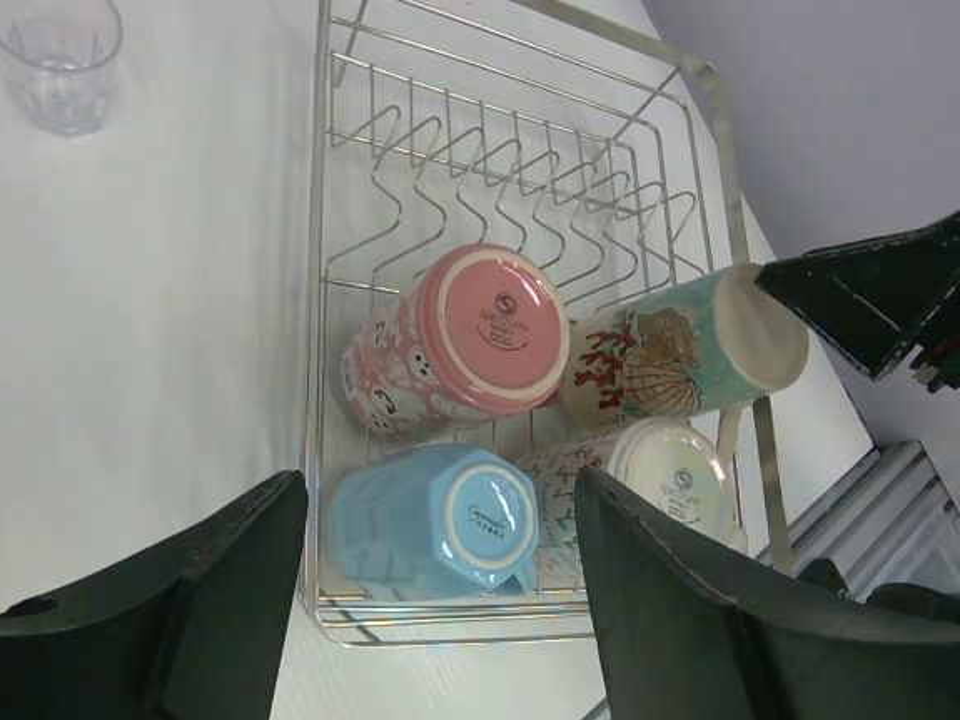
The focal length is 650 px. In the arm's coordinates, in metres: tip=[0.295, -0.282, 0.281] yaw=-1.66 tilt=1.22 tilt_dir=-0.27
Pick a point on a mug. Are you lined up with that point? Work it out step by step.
Mug: at (468, 349)
Spot straight below the gripper: (251, 559)
Error right in the picture ≈ 0.067 m
Error up in the picture ≈ 0.087 m
Picture right, in the arm's axes = (cos(yaw), sin(yaw)) = (cos(-1.66), sin(-1.66)) = (-0.089, -0.996)
Picture up, in the arm's axes = (-sin(yaw), cos(yaw)) = (0.996, -0.089)
Move = error right × picture right + error up × picture up = 0.067 × (-0.089, -0.996) + 0.087 × (0.996, -0.089) = (0.081, -0.074) m
New position = tip + move = (0.295, -0.282) + (0.081, -0.074) = (0.376, -0.356) m
Length of the move = √(0.081² + (-0.074)²) = 0.110 m
Lined up (within 0.02 m)? 0.110 ≥ 0.02, so no
